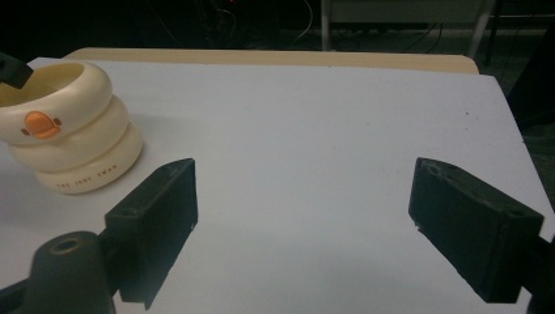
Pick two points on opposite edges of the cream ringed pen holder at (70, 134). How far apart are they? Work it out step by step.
True size ≈ 12.4 cm
Edge pixels: (35, 72), (97, 186)
Size in the image = √((97 − 35)² + (186 − 72)²) = 130 px
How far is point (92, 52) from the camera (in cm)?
62.3
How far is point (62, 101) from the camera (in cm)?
22.1
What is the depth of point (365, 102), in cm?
32.7
